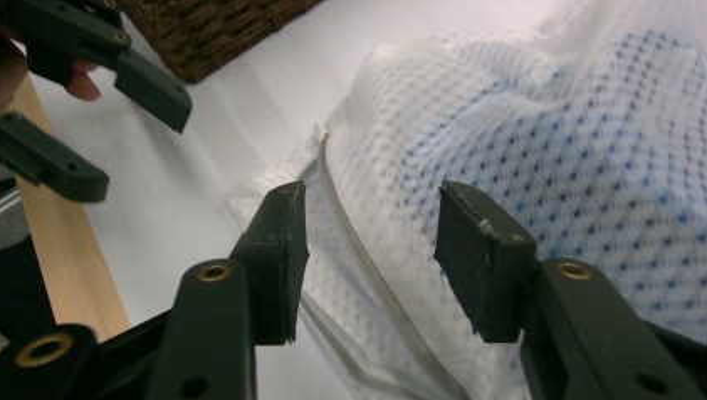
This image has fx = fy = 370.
Distance of point column 37, row 231 from the lens? -> 258 mm
does point column 217, row 83 exceed 660 mm in distance from the camera -> no
I'm wondering how far point column 20, row 308 is from point column 37, row 231. -> 59 mm
depth of point column 136, row 76 -> 174 mm
Quick check: how far is point column 217, row 83 from point column 136, row 76? -> 109 mm
